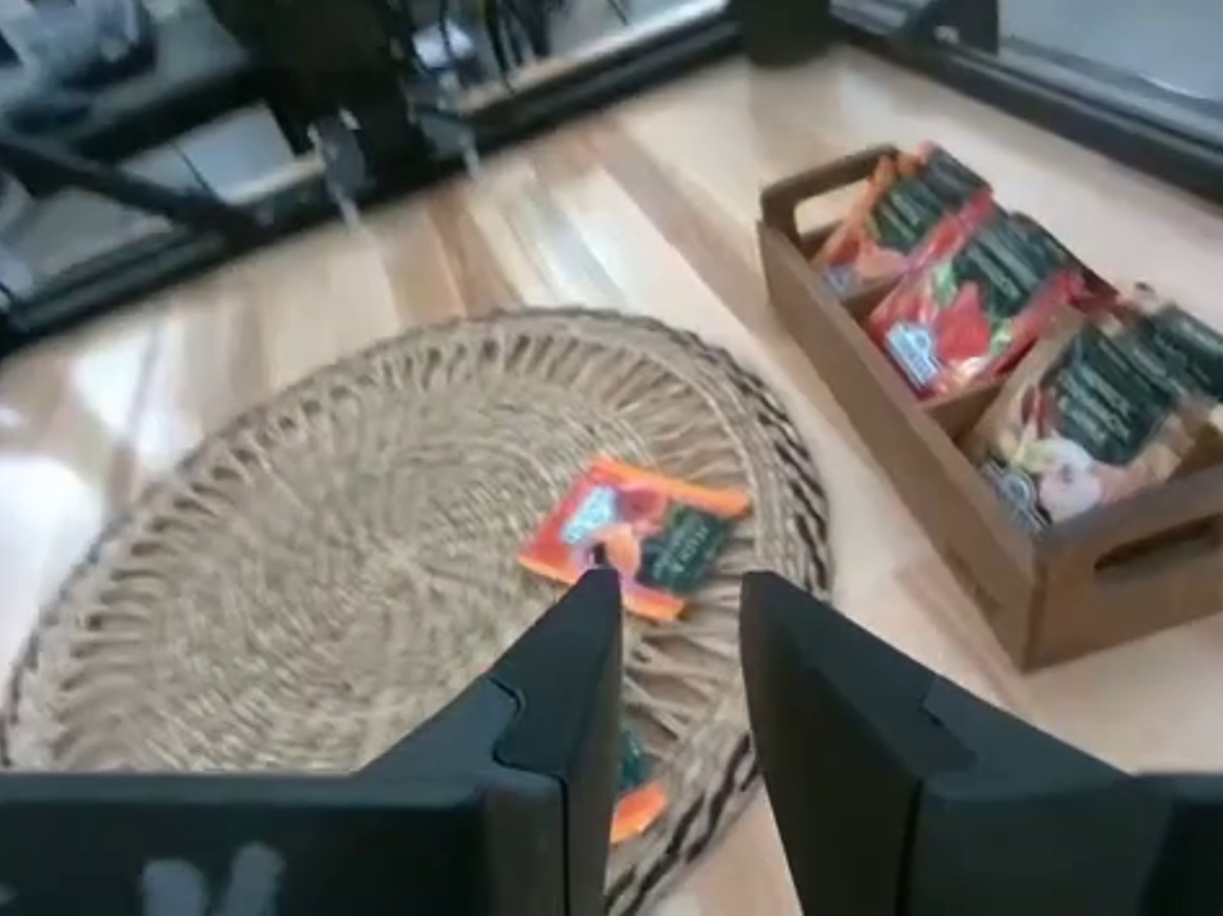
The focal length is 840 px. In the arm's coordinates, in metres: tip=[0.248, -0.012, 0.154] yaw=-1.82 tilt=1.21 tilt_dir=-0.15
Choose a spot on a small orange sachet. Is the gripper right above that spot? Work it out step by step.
Small orange sachet: at (639, 523)
Where the gripper would land: below the picture
Offset right in the picture ≈ -0.034 m
Offset up in the picture ≈ 0.167 m
Picture right, in the arm's axes = (cos(yaw), sin(yaw)) = (cos(-1.82), sin(-1.82)) = (-0.247, -0.969)
Picture up, in the arm's axes = (-sin(yaw), cos(yaw)) = (0.969, -0.247)
Move = offset right · picture right + offset up · picture up = -0.034 · (-0.247, -0.969) + 0.167 · (0.969, -0.247) = (0.170, -0.008) m
Goal = tip + move = (0.248, -0.012) + (0.170, -0.008) = (0.418, -0.020) m
Distance to move = √(0.170² + (-0.008)²) = 0.170 m
Lined up (within 0.02 m)? 0.170 ≥ 0.02, so no
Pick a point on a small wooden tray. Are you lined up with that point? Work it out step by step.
Small wooden tray: at (1146, 565)
Where the gripper would land: below the picture
Offset right in the picture ≈ 0.120 m
Offset up in the picture ≈ 0.091 m
Picture right, in the arm's axes = (cos(yaw), sin(yaw)) = (cos(-1.82), sin(-1.82)) = (-0.247, -0.969)
Picture up, in the arm's axes = (-sin(yaw), cos(yaw)) = (0.969, -0.247)
Move = offset right · picture right + offset up · picture up = 0.120 · (-0.247, -0.969) + 0.091 · (0.969, -0.247) = (0.059, -0.139) m
Goal = tip + move = (0.248, -0.012) + (0.059, -0.139) = (0.307, -0.151) m
Distance to move = √(0.059² + (-0.139)²) = 0.151 m
Lined up (within 0.02 m)? 0.151 ≥ 0.02, so no
